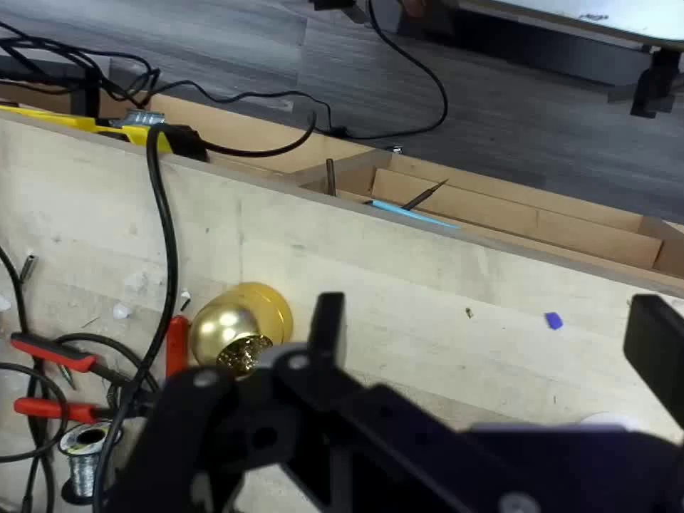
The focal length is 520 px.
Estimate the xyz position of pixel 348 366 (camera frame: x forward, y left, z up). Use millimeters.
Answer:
(457, -6, -96)

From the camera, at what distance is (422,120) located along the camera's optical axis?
4.253 ft

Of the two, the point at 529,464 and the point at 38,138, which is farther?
the point at 38,138

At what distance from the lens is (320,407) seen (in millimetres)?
98

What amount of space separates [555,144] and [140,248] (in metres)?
1.053

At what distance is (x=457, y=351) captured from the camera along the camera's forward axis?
42.7 cm

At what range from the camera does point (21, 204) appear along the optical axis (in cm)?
50.0

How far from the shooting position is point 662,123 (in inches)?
45.35

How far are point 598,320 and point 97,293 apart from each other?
438 mm

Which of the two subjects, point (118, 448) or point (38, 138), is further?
point (118, 448)

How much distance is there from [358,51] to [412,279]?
3.354 ft

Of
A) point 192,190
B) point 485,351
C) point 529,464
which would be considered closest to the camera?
point 529,464

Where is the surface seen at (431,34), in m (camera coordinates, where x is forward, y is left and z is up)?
(1.171, -0.203, 0.503)

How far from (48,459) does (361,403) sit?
1.950 ft

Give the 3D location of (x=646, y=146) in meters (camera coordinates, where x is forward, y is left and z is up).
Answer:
(1.173, -0.717, 0.260)

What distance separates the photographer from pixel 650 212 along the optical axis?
1.208m

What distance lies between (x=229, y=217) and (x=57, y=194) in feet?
0.532

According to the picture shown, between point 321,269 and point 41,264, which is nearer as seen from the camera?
point 321,269

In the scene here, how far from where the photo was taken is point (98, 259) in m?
0.494

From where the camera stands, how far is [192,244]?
1.532 ft

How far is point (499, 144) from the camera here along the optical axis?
126.2 cm

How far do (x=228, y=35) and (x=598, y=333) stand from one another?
1269mm

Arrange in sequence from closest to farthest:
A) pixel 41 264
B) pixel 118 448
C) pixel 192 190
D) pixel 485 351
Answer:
pixel 485 351 < pixel 192 190 < pixel 41 264 < pixel 118 448
